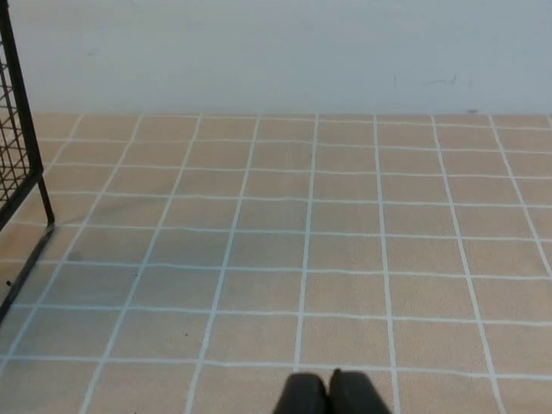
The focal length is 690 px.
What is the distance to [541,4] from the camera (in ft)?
1.79

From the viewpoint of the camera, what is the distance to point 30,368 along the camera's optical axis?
0.35 meters

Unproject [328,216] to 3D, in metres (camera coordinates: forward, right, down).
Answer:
(0.468, 0.035, 0.007)

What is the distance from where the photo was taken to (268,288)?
0.41 m

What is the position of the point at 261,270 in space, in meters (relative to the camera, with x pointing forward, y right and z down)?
(0.420, -0.009, 0.039)

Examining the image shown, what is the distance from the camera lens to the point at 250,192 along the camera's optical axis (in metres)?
0.50

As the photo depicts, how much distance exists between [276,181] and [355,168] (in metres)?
0.06

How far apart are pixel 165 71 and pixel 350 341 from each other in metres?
0.32

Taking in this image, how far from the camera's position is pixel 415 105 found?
0.60 metres

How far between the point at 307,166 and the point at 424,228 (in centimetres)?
11.3

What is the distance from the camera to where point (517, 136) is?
562mm

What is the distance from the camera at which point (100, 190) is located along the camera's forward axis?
1.646 feet

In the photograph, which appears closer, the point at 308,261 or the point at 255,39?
the point at 308,261

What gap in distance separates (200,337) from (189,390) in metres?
0.04

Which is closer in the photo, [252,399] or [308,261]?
[252,399]

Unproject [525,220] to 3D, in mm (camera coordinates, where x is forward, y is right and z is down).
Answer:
(459, 168, 9)

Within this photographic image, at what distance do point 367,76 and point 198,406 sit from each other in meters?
0.35

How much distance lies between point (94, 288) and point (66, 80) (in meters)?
0.26

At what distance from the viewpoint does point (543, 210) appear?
470 mm

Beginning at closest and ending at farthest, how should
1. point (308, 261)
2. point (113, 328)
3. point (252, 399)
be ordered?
point (252, 399) → point (113, 328) → point (308, 261)

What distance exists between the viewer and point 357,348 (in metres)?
0.36

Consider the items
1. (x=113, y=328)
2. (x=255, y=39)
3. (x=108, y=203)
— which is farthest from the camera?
(x=255, y=39)

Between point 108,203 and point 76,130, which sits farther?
point 76,130
